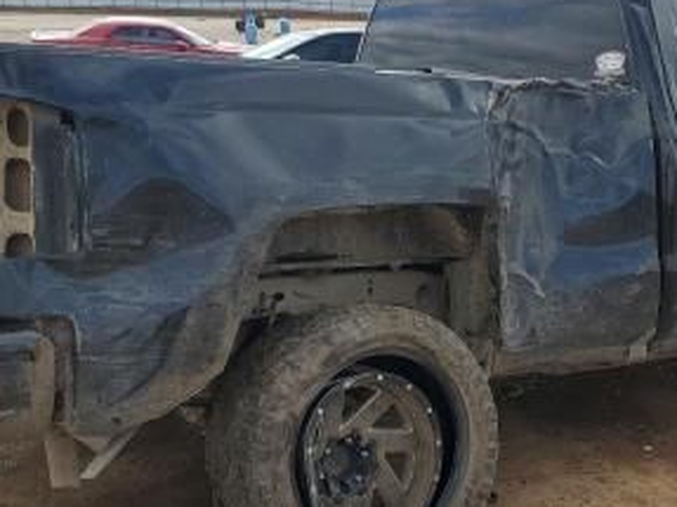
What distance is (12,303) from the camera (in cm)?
294

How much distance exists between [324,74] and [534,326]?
104 centimetres

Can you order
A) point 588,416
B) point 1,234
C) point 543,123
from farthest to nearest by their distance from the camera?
point 588,416
point 543,123
point 1,234

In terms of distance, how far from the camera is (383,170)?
3342mm

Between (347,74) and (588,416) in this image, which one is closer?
(347,74)

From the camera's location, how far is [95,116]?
2961mm

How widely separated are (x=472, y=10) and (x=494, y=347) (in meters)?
1.52

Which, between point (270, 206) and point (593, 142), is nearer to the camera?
point (270, 206)

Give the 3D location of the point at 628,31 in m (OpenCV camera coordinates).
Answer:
(0.97, -0.74, 4.06)

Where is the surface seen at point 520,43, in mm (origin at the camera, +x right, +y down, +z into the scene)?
(656, -758, 4415)

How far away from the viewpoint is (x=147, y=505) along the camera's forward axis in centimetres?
415

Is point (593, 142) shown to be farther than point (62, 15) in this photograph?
No

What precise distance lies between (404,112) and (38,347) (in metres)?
1.16

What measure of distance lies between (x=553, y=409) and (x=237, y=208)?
2.46 metres

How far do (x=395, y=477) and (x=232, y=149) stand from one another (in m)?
1.07

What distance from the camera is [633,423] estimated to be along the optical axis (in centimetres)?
494

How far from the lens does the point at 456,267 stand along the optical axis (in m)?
3.80

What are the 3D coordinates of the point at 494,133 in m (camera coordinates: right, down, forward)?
(0.45, -0.35, 3.56)

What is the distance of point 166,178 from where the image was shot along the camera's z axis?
3.02m

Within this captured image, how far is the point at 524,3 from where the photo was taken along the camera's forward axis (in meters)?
4.44

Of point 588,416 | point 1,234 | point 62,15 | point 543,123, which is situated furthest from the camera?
point 62,15

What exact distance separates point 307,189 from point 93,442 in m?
0.83

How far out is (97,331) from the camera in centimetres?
300
